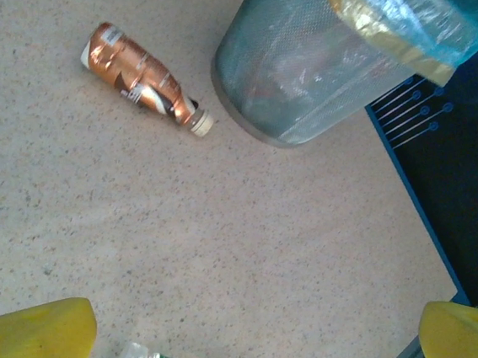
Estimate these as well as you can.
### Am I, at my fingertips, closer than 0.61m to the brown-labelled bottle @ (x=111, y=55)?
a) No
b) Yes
b

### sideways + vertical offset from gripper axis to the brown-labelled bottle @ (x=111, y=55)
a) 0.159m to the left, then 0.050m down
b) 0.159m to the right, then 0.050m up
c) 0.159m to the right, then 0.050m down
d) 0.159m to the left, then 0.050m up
d

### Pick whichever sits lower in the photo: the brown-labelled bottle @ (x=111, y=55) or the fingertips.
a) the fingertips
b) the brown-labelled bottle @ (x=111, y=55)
a

